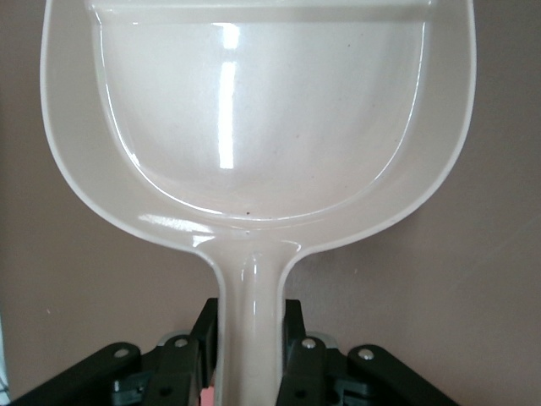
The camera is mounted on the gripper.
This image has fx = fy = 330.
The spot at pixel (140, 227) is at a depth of 13.6 cm.
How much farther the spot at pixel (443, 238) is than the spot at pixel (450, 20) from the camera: 11.9 cm.
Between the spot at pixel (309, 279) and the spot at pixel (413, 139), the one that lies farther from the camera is the spot at pixel (309, 279).
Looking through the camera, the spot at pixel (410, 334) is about 28.5 cm away.
